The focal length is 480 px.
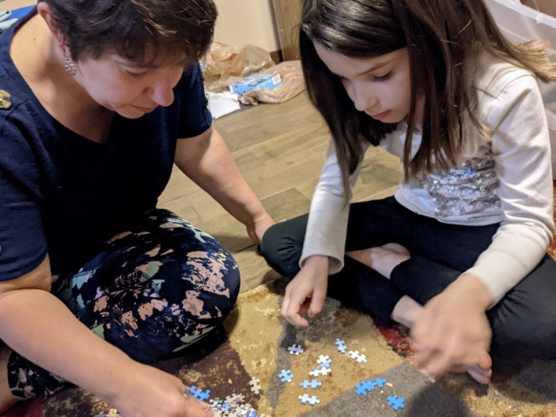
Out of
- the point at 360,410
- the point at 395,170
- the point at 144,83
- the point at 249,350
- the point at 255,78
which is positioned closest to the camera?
the point at 144,83

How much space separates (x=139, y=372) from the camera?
0.73m

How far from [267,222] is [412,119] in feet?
1.87

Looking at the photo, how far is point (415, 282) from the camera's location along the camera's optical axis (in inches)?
38.9

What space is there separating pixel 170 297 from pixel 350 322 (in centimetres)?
39

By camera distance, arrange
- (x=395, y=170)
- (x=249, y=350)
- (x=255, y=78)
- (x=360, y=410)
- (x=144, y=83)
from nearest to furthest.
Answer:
(x=144, y=83)
(x=360, y=410)
(x=249, y=350)
(x=395, y=170)
(x=255, y=78)

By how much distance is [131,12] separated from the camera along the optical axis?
590 mm

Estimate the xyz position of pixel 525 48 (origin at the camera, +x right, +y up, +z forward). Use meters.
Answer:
(0.47, 0.30, 0.92)

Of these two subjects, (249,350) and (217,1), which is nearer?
(249,350)

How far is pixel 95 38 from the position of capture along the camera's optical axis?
2.02 ft

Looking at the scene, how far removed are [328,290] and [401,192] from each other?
28 cm

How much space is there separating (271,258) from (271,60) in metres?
1.71

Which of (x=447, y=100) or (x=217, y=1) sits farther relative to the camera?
(x=217, y=1)

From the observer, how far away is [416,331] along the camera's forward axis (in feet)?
2.23

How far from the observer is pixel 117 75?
68 cm

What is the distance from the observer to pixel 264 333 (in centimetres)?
107

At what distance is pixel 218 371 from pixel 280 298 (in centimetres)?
23

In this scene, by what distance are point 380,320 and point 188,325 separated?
41cm

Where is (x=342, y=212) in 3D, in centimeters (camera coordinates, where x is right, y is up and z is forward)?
(14, -1, 107)

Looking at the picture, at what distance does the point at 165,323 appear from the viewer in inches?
38.8

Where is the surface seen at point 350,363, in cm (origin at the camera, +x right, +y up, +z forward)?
(14, -31, 96)

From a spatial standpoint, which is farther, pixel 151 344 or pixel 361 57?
pixel 151 344

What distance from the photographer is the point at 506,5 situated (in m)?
1.38
